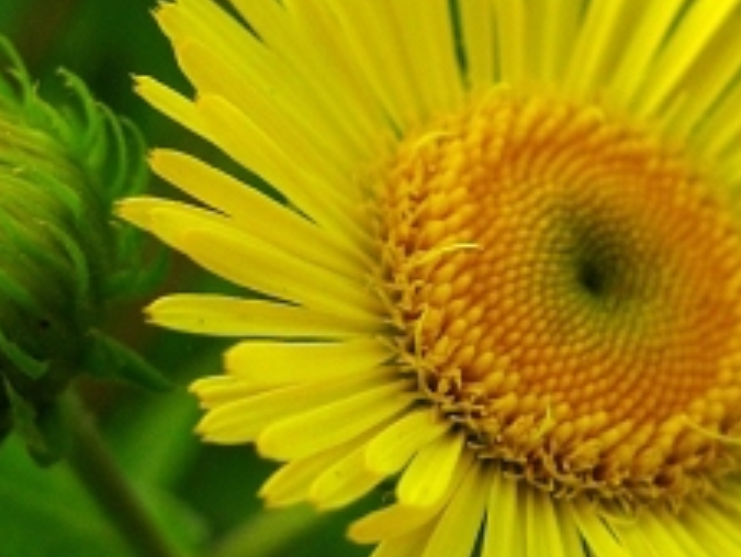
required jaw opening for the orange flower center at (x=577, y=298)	13 millimeters
